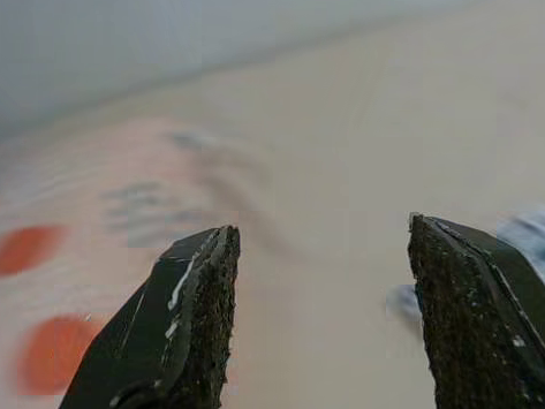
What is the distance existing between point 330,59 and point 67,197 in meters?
0.551

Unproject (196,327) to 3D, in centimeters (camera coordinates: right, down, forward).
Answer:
(-1.2, 1.9, 7.4)

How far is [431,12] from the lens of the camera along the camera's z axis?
0.896 meters

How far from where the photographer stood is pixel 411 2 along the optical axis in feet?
2.937

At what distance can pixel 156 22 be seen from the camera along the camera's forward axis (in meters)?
0.837

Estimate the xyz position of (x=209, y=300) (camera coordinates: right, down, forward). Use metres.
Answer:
(-0.011, 0.017, 0.083)

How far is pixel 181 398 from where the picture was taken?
66 millimetres

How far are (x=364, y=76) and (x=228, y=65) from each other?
0.885ft

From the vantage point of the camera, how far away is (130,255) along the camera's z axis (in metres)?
0.414

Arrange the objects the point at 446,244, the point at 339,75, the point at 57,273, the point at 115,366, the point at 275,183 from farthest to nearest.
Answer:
the point at 339,75, the point at 275,183, the point at 57,273, the point at 446,244, the point at 115,366

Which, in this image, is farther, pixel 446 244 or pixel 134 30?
pixel 134 30

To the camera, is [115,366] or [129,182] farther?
[129,182]

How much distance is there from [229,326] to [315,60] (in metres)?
0.813

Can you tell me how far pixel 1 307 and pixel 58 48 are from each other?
616mm

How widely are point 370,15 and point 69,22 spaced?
548 mm

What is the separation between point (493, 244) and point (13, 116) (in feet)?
3.240

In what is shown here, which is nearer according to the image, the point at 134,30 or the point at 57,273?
the point at 57,273

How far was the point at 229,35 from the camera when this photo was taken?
0.872m

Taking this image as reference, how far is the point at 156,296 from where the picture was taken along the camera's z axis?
2.95 inches

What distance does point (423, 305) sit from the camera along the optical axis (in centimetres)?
10.3

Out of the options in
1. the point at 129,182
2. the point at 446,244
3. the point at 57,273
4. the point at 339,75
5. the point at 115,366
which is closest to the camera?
the point at 115,366

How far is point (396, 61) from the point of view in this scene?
31.51 inches

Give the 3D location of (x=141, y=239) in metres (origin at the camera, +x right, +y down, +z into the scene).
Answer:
(-0.119, 0.031, 0.432)
